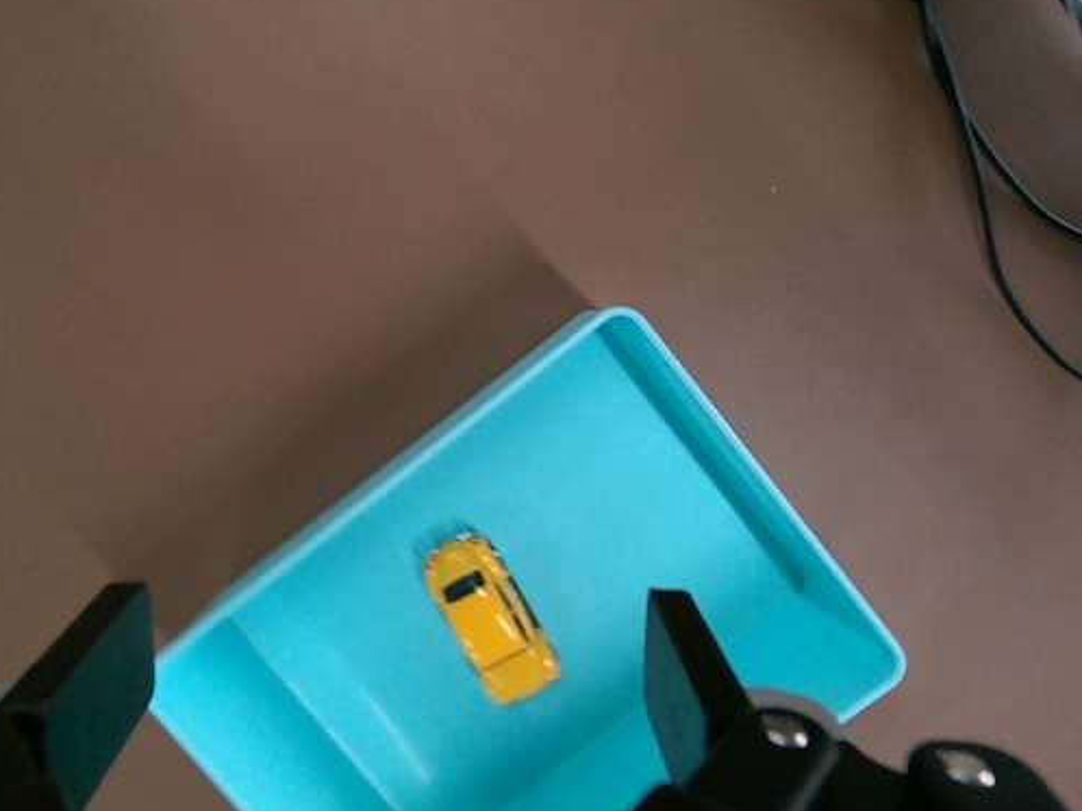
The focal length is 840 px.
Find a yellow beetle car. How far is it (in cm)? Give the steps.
Position in the image: (502, 635)
Edges: (446, 541), (534, 692)
Span in pixels = √((534 − 446)² + (692 − 541)²) = 175 px
True span ≈ 10.2 cm
Distance = focal length × true span ÷ span in pixels = 840 × 10.2 ÷ 175 = 49.0 cm
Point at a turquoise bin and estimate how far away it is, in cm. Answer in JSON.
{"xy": [322, 694], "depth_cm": 53.0}
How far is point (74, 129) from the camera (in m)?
0.500
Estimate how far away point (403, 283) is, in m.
0.507
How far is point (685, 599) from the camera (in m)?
0.141
